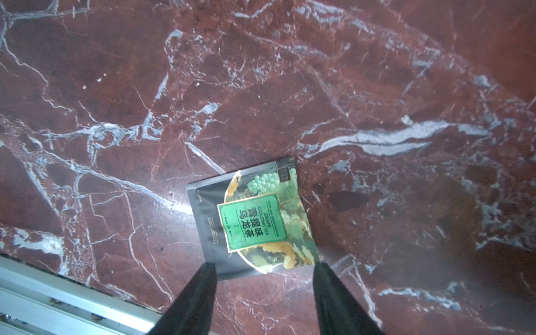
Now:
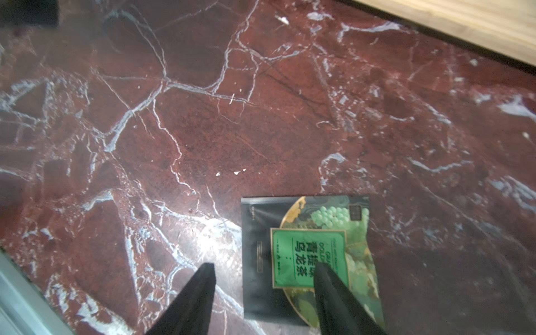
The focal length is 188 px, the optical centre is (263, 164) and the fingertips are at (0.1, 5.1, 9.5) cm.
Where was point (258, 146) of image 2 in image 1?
[110, 49]
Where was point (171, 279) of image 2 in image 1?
[76, 187]
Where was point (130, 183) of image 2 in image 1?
[13, 125]
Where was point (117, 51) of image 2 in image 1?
out of view
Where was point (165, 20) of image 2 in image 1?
out of view
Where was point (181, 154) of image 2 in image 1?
[47, 81]
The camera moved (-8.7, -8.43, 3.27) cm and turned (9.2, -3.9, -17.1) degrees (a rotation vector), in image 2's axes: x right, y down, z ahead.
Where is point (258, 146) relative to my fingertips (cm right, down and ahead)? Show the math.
Same point in image 1: (110, 49)
Lens distortion: small
With the camera's turn undone = (110, 49) rotated by (-9.2, 3.9, 17.1) degrees = (173, 59)
Disparity in y = 59 - 146 = -87 px
Pixels from centre = 59 - 164 = -105 px
Depth = (focal length · move down - pixels from centre · move ahead) / disparity = (188 · (-8.43) - (-105) · 3.27) / (-87) = (-1584.84 - (-343.35)) / (-87) = -1241.49 / (-87) = 14.3 cm
Right of the camera = (x - centre x) · depth / focal length = (258 - 263) · 14.3 / 188 = -0.4 cm
Down from the camera = (y - centre y) · depth / focal length = (146 - 164) · 14.3 / 188 = -1.4 cm
From the fingertips = (right, down, depth) - fingertips = (-0.4, -1.4, 14.3) - (0.1, 5.1, 9.5) = (-0.5, -6.5, 4.8) cm
Between the fingers? no
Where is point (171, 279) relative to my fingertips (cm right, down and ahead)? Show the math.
Same point in image 1: (76, 187)
Lens distortion: small
With the camera's turn undone = (76, 187) rotated by (-9.2, 3.9, 17.1) degrees = (95, 164)
Disparity in y = 164 - 279 = -115 px
Pixels from centre = 164 - 164 = 0 px
Depth = (focal length · move down - pixels from centre · move ahead) / disparity = (188 · (-8.43) - 0 · 3.27) / (-115) = (-1584.84 - 0) / (-115) = -1584.84 / (-115) = 13.8 cm
Right of the camera ≈ -6.7 cm
Down from the camera ≈ 7.9 cm
From the fingertips = (right, down, depth) - fingertips = (-6.7, 7.9, 13.8) - (0.1, 5.1, 9.5) = (-6.8, 2.8, 4.3) cm
Between the fingers? no
